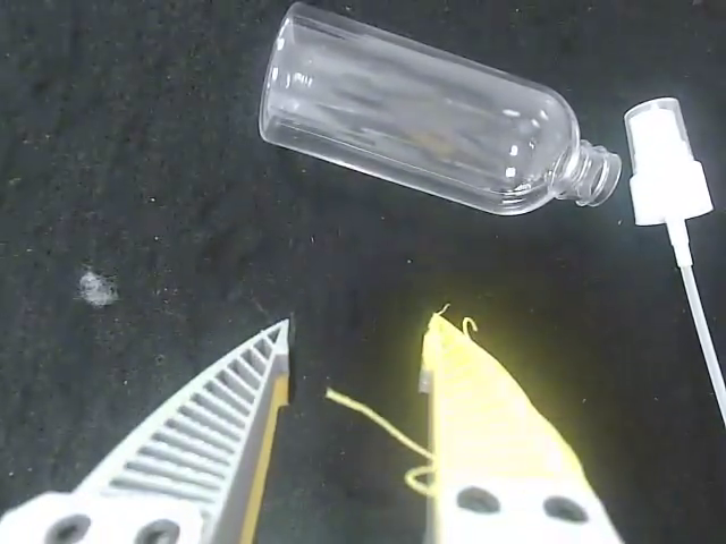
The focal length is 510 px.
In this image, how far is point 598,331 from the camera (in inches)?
7.35

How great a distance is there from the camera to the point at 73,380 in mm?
165

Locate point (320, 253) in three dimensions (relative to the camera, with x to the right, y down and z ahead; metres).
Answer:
(-0.010, -0.004, 0.179)

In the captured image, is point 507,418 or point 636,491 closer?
point 507,418

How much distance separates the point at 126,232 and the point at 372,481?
0.381 feet

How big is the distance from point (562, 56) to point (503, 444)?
16.3 centimetres

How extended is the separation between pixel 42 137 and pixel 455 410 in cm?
15.7

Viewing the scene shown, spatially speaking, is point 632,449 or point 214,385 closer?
point 214,385

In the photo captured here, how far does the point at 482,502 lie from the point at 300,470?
0.10 m

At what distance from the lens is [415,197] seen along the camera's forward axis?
0.18 metres

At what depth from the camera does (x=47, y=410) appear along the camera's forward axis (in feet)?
0.54

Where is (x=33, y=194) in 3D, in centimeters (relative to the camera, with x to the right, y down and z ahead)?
(-10.3, -2.3, 16.9)

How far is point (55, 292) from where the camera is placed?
167 millimetres

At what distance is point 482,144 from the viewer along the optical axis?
160mm

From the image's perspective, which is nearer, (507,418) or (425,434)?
(507,418)

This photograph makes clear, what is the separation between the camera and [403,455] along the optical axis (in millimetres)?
174

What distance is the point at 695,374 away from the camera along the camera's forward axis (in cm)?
18.8

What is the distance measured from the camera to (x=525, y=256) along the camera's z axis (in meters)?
0.19

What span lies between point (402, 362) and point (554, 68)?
0.410 ft

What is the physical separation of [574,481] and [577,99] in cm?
15.8

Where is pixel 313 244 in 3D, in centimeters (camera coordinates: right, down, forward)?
(-1.2, -0.7, 17.9)
